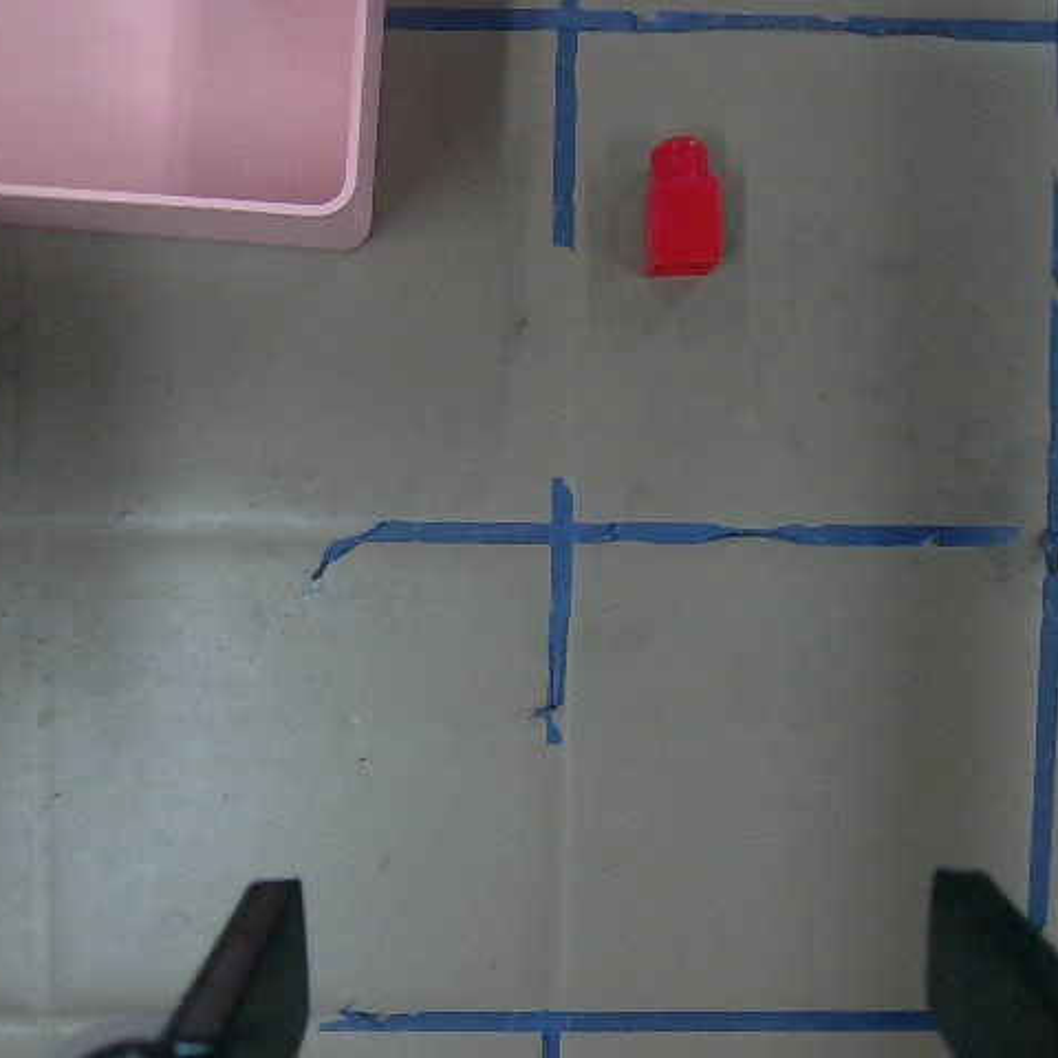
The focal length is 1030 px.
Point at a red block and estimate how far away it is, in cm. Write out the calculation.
Pixel: (686, 192)
Edge pixels: (684, 137), (684, 274)
Span in pixels = 274 − 137 = 137 px
Real span ≈ 6.2 cm
Depth = focal length × real span / span in pixels = 1030 × 6.2 / 137 = 46.6 cm
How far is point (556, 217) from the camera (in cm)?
48.2
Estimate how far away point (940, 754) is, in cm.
49.9
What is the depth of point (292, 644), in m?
0.49
